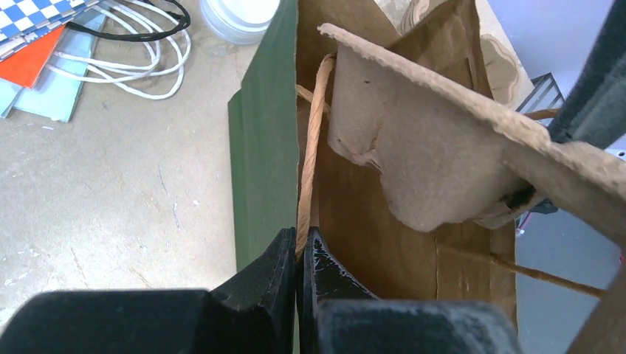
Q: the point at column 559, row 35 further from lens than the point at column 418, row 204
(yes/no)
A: yes
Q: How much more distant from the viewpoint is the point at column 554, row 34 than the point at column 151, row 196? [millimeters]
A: The point at column 554, row 34 sits 240 millimetres further back.
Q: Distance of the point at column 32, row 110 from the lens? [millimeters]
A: The point at column 32, row 110 sits about 300 millimetres away.
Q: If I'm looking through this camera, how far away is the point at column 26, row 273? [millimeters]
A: Looks like 294 millimetres.
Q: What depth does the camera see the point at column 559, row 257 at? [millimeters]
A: Around 603 millimetres.
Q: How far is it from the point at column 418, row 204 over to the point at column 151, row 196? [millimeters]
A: I get 321 millimetres.
